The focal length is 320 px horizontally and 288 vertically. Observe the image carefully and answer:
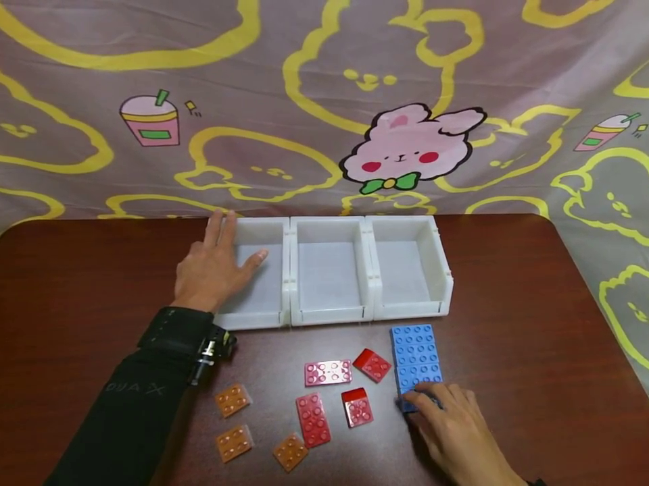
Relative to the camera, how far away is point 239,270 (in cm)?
45.6

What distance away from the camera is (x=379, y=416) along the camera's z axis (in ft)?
1.420

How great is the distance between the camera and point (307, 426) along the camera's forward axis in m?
0.414

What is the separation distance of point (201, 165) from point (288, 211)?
0.181 metres

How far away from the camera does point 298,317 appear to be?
1.550 feet

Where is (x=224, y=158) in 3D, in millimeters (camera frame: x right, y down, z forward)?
(-136, -128, 467)

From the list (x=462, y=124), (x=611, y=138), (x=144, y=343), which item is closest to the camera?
(x=144, y=343)

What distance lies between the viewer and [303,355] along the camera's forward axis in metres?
0.478

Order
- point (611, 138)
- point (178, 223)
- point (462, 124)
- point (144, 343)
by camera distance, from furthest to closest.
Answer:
1. point (178, 223)
2. point (611, 138)
3. point (462, 124)
4. point (144, 343)

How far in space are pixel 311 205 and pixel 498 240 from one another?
1.265 feet

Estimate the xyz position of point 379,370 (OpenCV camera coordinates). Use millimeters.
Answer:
(79, 204, 458)

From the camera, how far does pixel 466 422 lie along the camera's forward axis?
13.23 inches

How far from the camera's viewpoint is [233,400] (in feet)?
1.415

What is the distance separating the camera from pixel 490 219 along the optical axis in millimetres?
651

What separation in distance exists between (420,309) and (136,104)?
1.502 feet

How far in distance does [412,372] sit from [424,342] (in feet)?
0.171

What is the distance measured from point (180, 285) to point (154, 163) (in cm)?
18.3

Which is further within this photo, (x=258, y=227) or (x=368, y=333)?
(x=258, y=227)

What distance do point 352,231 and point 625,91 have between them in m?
0.445

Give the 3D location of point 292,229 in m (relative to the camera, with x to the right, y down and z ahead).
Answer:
(-0.048, -0.024, 0.511)

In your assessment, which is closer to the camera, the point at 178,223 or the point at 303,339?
the point at 303,339

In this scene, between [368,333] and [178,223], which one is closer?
[368,333]

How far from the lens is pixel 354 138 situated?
418 mm
